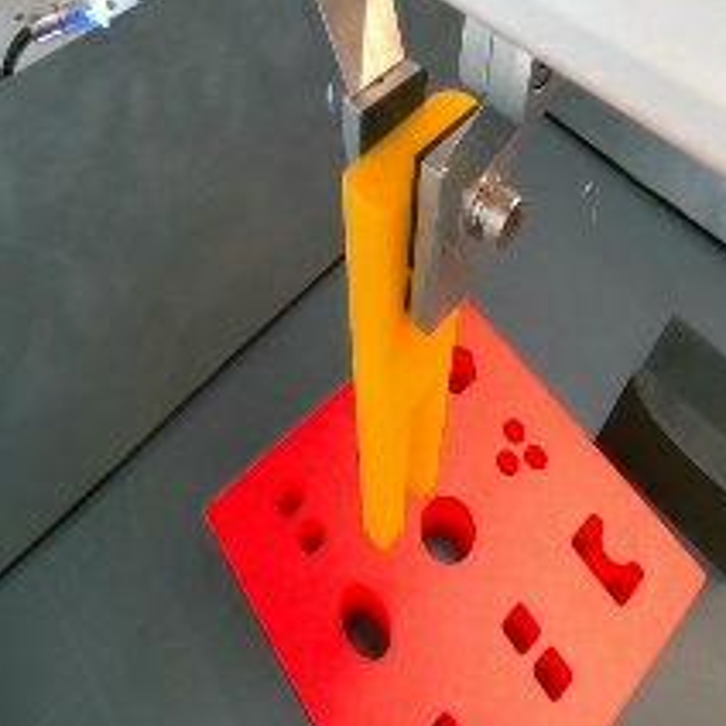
the surface at (x=320, y=563) / the red block at (x=464, y=607) distance ... 9.0 centimeters
range to the red block at (x=464, y=607) ... 32.1 centimeters
the surface at (x=683, y=368)–the surface at (x=683, y=669) distance ... 17.9 centimeters
the surface at (x=683, y=368) depth ... 43.2 centimeters
depth at the surface at (x=385, y=696) ... 30.0 centimeters
the surface at (x=196, y=498) depth from viewpoint ... 40.6 centimeters
nearest pick (the surface at (x=166, y=361), the surface at (x=320, y=563)) ... the surface at (x=320, y=563)
the surface at (x=258, y=405) depth estimate ... 44.1 centimeters
